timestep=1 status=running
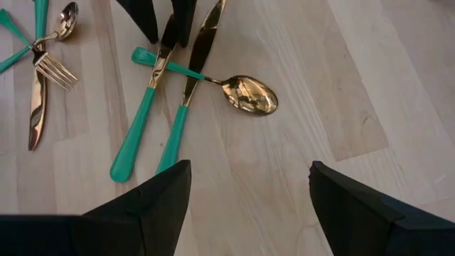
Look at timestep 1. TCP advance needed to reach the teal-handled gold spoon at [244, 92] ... 12.6 centimetres
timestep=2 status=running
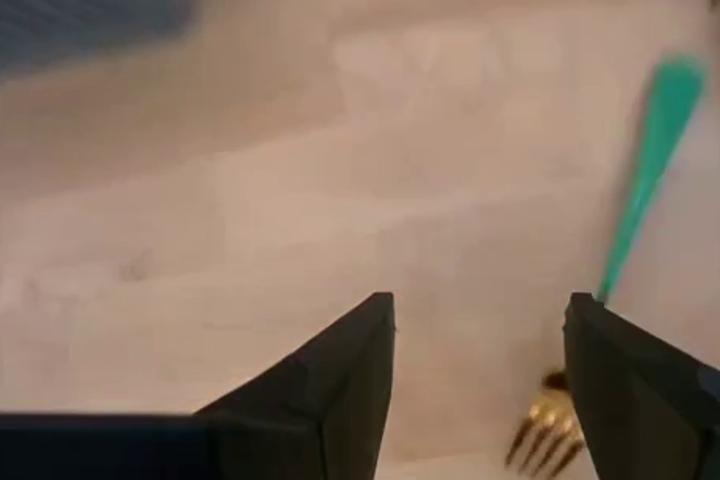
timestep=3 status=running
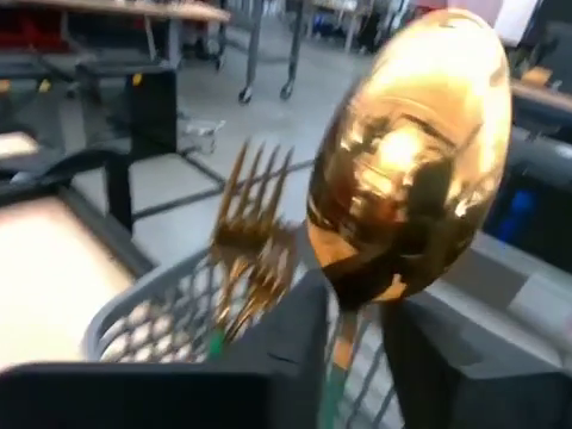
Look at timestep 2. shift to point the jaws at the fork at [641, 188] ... Right: 6.8 centimetres; up: 0.1 centimetres
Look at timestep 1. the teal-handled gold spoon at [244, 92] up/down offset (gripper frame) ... Up: 1.1 centimetres
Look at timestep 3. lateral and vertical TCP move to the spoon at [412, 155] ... Right: 0.7 centimetres; up: 4.2 centimetres
